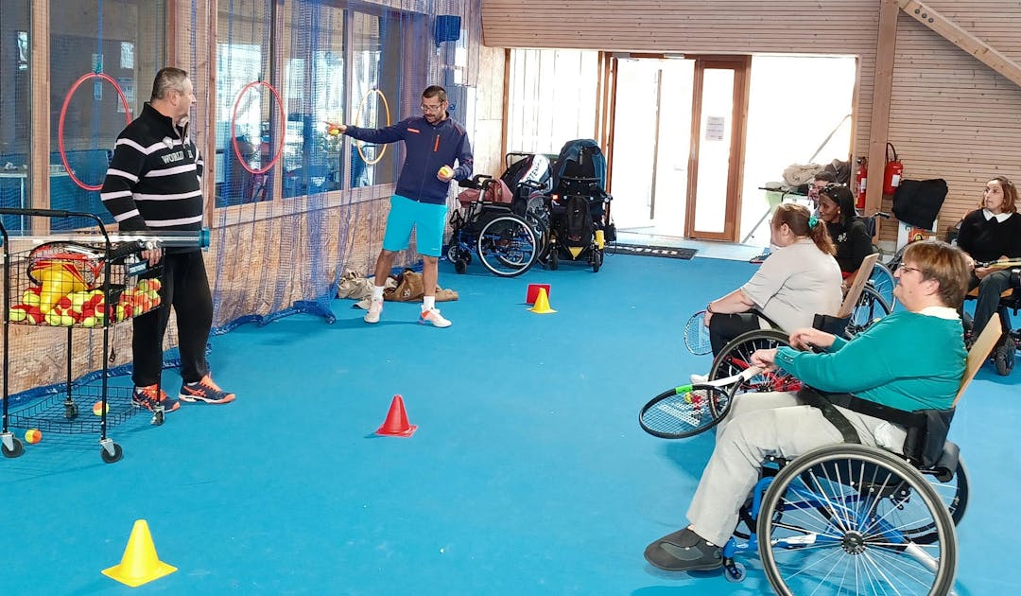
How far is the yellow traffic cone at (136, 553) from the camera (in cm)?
332.6
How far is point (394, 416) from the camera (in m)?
4.824
